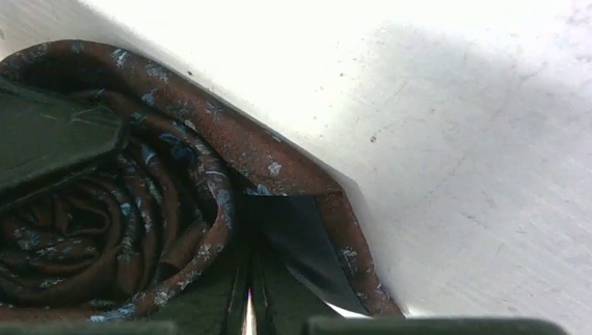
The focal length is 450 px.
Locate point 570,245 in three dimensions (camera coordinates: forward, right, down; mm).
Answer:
(84, 49, 14)

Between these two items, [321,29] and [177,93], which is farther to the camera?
[177,93]

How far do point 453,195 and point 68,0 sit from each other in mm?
98

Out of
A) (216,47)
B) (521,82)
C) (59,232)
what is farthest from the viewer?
(59,232)

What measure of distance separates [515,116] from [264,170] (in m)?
0.052

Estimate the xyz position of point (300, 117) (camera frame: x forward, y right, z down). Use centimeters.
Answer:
(9.5, 0.1, -1.0)

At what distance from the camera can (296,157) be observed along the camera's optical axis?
0.102 metres

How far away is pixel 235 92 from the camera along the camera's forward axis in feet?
0.326

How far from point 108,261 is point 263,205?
0.137ft

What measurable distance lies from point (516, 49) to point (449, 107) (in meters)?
0.014

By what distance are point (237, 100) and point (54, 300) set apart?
65 millimetres

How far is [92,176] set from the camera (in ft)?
0.378

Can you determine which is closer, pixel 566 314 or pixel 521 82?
pixel 521 82

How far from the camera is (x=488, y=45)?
65 millimetres

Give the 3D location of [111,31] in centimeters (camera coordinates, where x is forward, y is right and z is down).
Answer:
(10.6, -4.4, -3.3)

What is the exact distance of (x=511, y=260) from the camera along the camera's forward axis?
0.310 ft

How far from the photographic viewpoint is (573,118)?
6.7cm

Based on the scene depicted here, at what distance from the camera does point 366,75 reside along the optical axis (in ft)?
0.259

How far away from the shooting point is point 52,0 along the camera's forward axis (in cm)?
10.9

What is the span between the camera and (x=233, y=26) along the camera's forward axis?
0.282 feet

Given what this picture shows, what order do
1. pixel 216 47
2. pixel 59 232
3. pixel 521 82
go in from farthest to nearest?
pixel 59 232
pixel 216 47
pixel 521 82

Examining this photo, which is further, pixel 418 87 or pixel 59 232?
pixel 59 232
